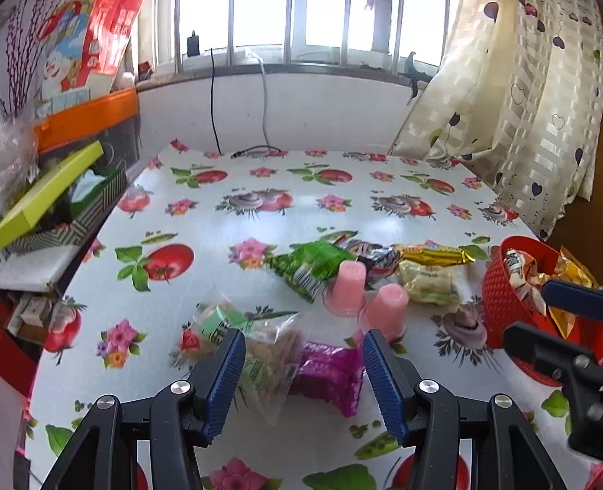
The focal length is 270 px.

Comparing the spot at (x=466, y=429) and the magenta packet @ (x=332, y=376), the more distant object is the magenta packet @ (x=332, y=376).
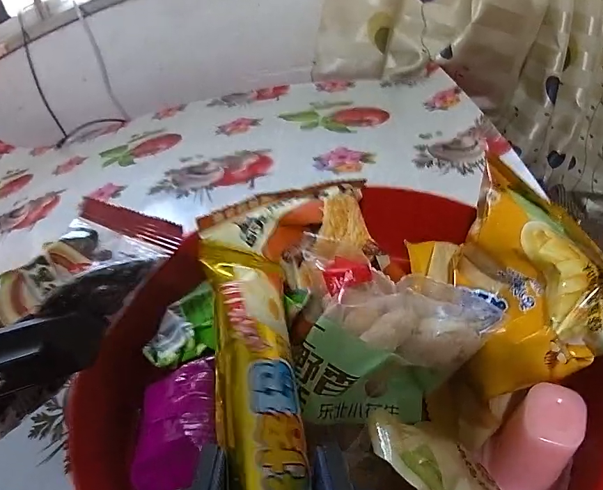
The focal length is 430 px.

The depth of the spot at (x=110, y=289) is 12 cm.
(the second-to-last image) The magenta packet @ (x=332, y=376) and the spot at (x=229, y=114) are 65 cm apart.
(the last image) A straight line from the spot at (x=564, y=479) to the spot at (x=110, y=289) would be 17 cm long.
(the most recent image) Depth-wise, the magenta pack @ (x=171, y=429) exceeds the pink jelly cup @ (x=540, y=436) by 2 cm.
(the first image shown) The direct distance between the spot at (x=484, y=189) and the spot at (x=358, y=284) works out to 49 cm.
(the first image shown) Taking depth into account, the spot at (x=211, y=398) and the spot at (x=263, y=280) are 21 cm apart.
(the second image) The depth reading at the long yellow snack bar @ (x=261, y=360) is 12 cm.
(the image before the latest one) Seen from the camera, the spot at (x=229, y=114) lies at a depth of 61 cm.
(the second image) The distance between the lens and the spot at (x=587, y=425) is 12 cm.
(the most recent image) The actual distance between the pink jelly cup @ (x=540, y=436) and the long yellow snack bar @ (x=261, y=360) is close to 9 cm.
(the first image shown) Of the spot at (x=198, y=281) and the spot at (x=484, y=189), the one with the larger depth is the spot at (x=484, y=189).
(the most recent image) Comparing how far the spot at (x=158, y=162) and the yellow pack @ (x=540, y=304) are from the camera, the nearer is the yellow pack @ (x=540, y=304).
